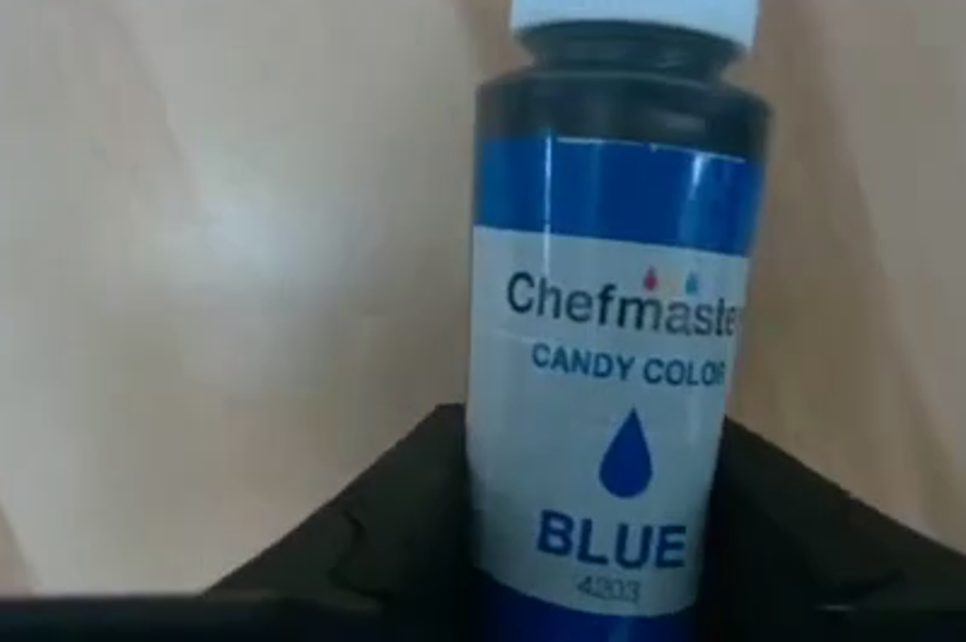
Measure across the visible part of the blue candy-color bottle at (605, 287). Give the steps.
Physical size ≈ 2.7 cm
Endpoints: (474, 282), (741, 293)
Apparent size = √((741 − 474)² + (293 − 282)²) = 267 px
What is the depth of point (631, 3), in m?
0.073
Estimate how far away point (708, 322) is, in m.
0.077
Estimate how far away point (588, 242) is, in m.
0.074
